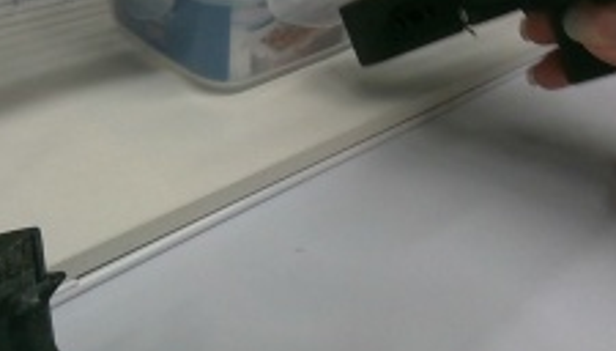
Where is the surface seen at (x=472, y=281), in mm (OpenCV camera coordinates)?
(54, 35, 195)

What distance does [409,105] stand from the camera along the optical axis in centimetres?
25.4

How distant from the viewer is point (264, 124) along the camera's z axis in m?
0.228

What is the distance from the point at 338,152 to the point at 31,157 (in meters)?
0.110

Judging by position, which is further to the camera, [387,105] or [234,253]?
[387,105]

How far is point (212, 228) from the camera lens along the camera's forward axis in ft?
0.656

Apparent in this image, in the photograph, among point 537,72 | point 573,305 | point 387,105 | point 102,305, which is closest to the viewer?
point 102,305

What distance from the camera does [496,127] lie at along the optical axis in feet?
0.885

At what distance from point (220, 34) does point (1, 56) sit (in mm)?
96

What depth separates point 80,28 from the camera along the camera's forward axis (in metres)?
0.266

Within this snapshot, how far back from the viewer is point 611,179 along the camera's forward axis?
249 mm

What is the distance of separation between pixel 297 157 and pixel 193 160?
3.8cm

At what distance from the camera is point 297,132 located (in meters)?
0.226

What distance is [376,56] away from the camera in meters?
0.219

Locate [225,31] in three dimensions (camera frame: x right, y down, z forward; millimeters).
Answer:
(-29, -51, 216)

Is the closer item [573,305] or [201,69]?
[573,305]

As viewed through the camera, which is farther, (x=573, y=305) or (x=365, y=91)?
(x=365, y=91)

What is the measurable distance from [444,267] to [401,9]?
88 mm

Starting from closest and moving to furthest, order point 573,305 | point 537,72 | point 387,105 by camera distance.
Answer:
point 573,305 < point 537,72 < point 387,105

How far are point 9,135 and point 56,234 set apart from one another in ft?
0.175

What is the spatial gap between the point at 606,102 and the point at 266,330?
0.218m

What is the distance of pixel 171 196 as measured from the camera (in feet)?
0.626

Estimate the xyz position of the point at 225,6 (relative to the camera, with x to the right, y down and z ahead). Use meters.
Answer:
(-0.029, -0.058, 0.210)
